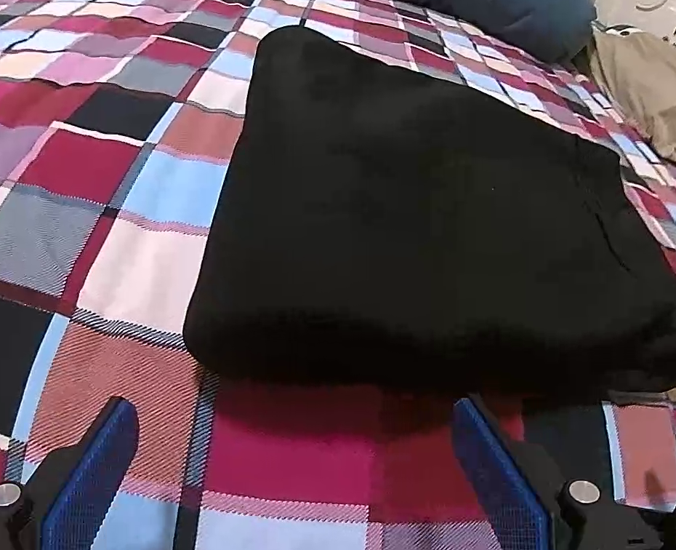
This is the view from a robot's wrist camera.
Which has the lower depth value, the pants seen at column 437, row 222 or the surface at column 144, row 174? The pants seen at column 437, row 222
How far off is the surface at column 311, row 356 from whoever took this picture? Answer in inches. 5.7 in
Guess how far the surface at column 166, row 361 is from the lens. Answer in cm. 16.4 cm
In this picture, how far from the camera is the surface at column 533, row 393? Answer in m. 0.195 m
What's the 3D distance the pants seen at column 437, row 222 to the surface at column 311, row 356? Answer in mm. 80 mm
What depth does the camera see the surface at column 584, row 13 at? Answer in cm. 69.6 cm
